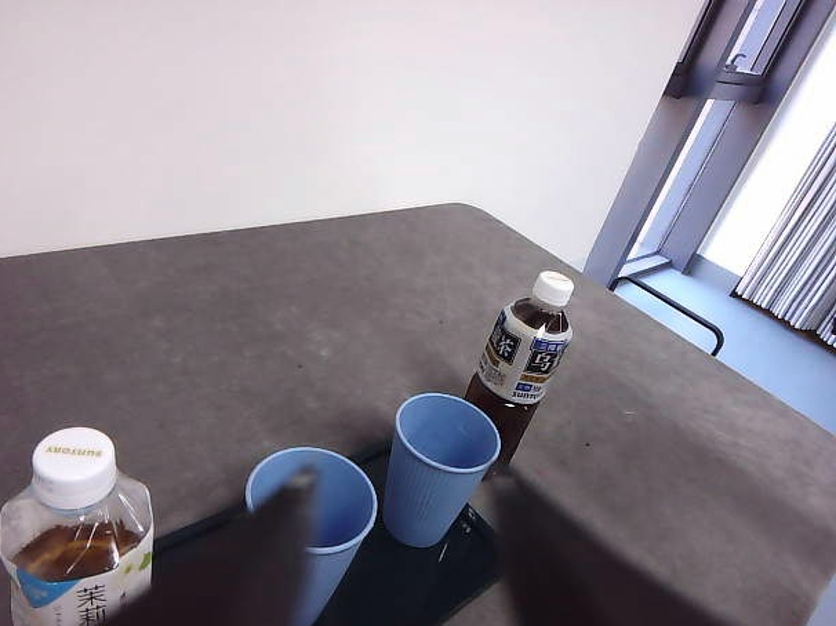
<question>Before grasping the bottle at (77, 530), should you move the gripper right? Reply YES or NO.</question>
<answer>NO.</answer>
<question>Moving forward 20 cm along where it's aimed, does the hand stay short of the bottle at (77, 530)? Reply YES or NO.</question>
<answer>NO.</answer>
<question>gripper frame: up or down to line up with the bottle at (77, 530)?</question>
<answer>Down.</answer>
